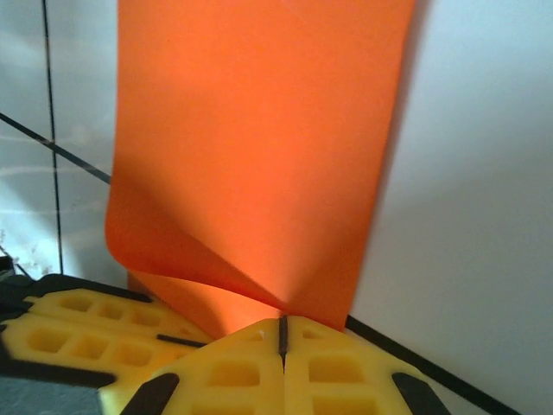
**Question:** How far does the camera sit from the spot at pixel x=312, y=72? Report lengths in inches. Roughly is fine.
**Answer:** It's 3 in away.

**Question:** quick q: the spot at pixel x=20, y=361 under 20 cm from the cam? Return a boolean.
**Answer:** True

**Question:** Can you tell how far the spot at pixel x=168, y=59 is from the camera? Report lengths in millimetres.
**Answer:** The camera is 100 mm from the spot at pixel x=168, y=59.

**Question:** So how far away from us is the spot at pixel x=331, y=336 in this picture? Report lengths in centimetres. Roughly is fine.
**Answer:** It's about 8 cm away.

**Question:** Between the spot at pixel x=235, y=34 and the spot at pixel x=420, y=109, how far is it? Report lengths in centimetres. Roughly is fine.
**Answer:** 5 cm

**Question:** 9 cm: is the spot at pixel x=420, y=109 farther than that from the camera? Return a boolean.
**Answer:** False

